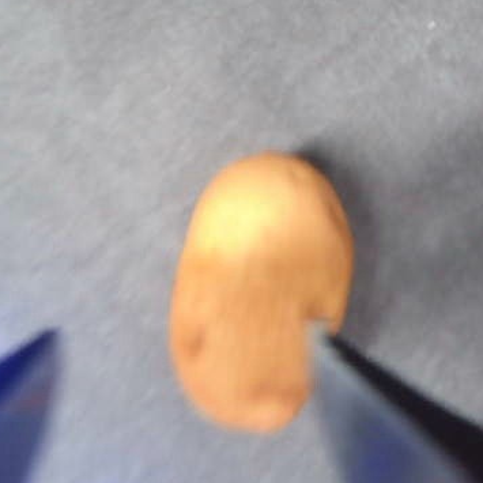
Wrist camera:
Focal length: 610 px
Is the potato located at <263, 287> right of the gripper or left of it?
right

